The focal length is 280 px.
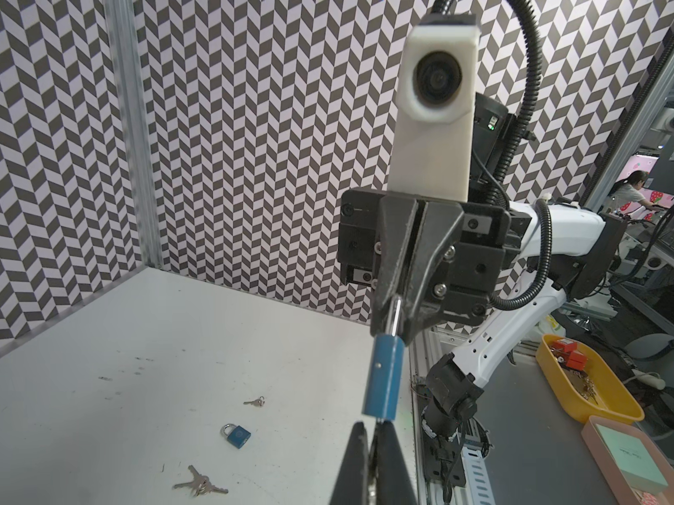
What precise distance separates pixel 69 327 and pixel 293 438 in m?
0.47

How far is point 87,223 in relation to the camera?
64.8cm

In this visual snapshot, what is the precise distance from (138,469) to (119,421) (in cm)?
8.4

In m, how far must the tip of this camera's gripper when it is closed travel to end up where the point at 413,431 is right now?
0.49

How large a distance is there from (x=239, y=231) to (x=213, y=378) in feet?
1.21

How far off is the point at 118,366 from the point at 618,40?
41.15 inches

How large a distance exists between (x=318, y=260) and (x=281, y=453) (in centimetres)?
44.3

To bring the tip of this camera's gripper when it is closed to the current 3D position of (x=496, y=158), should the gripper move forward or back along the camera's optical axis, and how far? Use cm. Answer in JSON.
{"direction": "forward", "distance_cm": 11.9}

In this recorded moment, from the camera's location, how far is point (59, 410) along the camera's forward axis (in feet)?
1.45

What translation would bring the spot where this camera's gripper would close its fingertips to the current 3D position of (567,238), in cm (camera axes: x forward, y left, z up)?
(24.7, -28.7, 7.7)

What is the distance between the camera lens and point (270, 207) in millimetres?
739

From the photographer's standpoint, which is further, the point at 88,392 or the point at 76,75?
the point at 76,75

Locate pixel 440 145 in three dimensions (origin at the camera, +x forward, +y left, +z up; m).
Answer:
(0.152, -0.057, 0.053)

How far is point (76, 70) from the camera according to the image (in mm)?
583

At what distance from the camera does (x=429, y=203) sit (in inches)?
6.06

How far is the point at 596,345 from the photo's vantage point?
2.985ft

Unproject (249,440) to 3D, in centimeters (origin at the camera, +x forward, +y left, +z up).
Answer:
(43.7, 13.6, -27.8)

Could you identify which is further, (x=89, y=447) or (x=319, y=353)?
(x=319, y=353)

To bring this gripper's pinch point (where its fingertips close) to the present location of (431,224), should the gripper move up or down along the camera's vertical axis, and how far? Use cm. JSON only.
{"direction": "up", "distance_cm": 7.2}

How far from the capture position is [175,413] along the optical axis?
1.504 ft

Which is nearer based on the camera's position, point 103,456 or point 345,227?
point 345,227

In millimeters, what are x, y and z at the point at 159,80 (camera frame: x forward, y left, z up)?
(671, 366, 334)

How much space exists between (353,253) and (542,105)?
612mm

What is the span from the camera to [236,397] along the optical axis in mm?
498

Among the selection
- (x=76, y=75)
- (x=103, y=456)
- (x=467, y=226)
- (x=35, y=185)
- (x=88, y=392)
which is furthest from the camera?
(x=76, y=75)

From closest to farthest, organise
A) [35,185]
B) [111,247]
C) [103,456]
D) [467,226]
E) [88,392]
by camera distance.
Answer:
[467,226] < [103,456] < [88,392] < [35,185] < [111,247]

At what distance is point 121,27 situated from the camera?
2.013 feet
